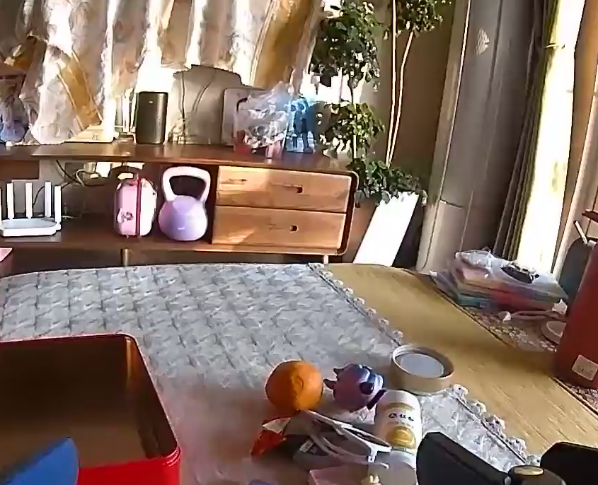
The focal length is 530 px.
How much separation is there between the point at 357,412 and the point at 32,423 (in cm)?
31.5

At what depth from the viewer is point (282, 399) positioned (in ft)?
1.55

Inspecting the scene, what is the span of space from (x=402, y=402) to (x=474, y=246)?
174.9 centimetres

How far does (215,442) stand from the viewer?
1.428 feet

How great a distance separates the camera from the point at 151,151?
1.87m

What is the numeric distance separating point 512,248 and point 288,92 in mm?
1015

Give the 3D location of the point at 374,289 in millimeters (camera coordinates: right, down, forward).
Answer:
(120, 73, 836)

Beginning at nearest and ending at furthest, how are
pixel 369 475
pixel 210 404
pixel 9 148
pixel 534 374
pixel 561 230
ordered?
pixel 369 475
pixel 210 404
pixel 534 374
pixel 9 148
pixel 561 230

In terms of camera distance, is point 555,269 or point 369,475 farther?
point 555,269

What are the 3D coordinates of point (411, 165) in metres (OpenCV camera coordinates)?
(0.473, -0.331, 2.188)

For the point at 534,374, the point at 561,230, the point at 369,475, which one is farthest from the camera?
the point at 561,230

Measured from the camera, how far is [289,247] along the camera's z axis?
1.98 metres

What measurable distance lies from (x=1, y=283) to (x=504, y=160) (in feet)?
6.04

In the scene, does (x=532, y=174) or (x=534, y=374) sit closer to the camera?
(x=534, y=374)

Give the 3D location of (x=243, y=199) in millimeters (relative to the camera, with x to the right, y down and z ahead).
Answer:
(-196, -155, 1872)

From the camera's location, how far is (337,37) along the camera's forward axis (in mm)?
1875

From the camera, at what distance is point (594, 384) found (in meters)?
0.62

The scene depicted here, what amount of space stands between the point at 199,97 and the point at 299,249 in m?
0.73

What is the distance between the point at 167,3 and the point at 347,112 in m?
0.80

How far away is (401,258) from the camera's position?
2.25 meters

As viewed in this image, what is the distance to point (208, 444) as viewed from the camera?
43.1cm

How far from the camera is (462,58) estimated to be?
76.33 inches

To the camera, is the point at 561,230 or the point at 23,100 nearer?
the point at 23,100
